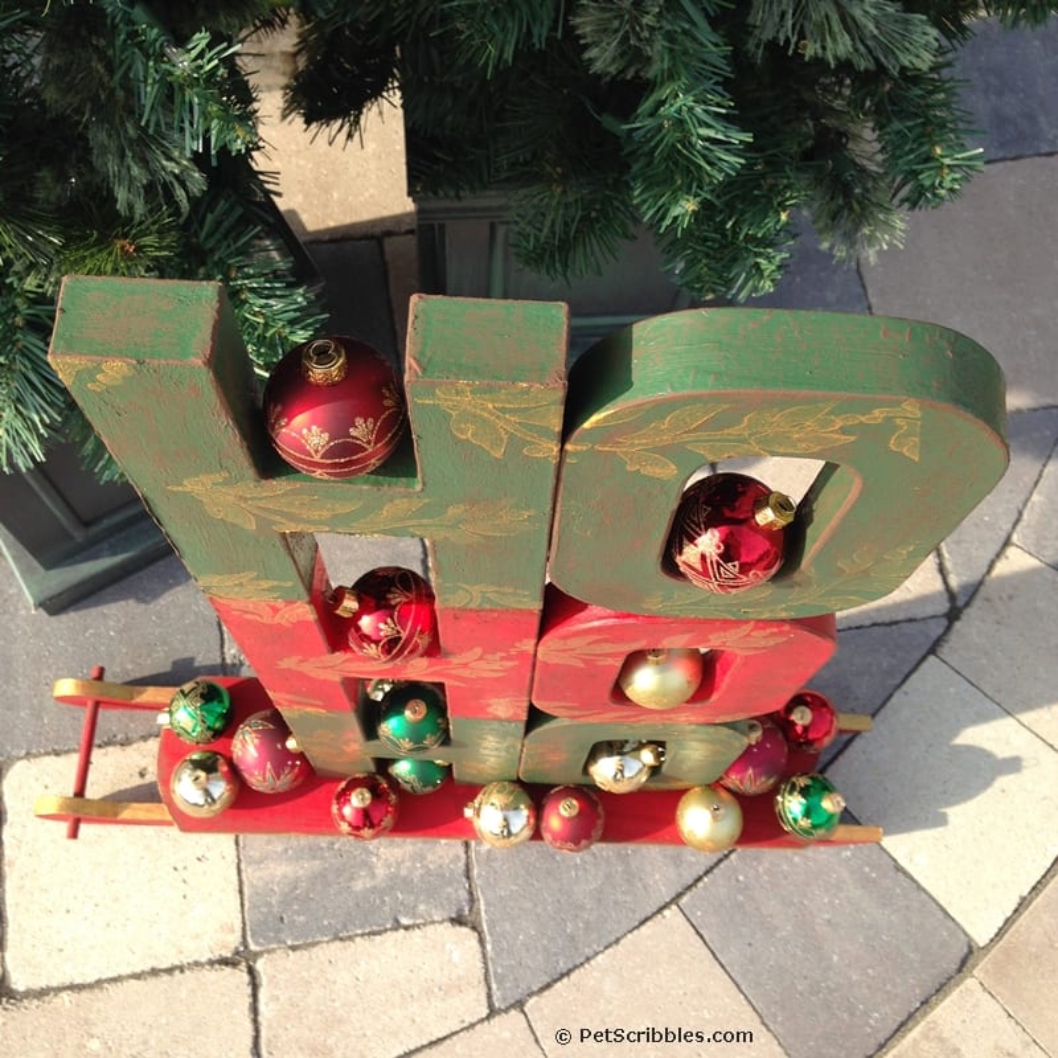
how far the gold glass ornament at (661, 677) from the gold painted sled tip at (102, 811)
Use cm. 47.2 centimetres.
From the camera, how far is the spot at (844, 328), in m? 0.673 metres.
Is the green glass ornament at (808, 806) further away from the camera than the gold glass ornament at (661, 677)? Yes.
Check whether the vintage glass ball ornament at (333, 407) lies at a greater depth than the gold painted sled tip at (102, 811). No.
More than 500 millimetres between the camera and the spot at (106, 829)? Yes.
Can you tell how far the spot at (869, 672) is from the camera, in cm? 128.0 centimetres.
